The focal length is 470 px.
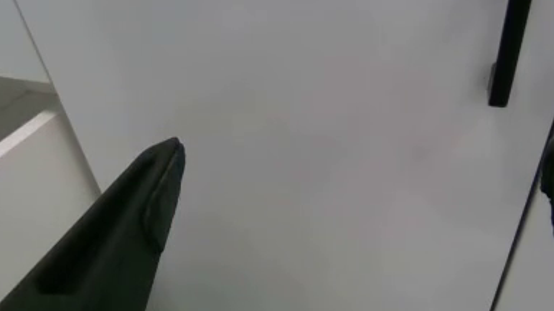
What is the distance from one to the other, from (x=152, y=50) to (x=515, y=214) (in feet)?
0.925

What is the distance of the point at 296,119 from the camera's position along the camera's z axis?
1.119 ft

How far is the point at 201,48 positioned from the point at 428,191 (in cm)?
19.0

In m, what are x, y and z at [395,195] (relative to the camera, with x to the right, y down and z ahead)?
(0.089, 0.030, 0.345)

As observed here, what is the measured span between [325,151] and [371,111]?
0.054 m

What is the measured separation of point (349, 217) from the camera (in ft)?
1.244

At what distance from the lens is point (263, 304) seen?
19.95 inches

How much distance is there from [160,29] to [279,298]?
0.960 ft

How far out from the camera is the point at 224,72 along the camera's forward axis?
1.120 feet

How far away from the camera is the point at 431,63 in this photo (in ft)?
0.884

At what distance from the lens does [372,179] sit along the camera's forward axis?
0.345 m

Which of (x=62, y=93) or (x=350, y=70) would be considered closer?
(x=350, y=70)

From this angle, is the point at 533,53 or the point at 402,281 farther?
the point at 402,281

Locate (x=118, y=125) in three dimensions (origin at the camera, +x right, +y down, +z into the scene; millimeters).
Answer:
(-134, -26, 419)

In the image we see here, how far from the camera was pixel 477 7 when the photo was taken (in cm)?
23.8

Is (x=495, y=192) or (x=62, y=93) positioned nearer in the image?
(x=495, y=192)

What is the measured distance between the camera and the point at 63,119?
44.9cm

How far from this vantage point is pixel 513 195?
0.971 ft

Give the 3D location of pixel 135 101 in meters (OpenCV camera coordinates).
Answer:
(-0.112, -0.044, 0.393)

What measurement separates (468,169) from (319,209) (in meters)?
0.132

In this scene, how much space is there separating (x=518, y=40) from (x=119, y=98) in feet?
0.995
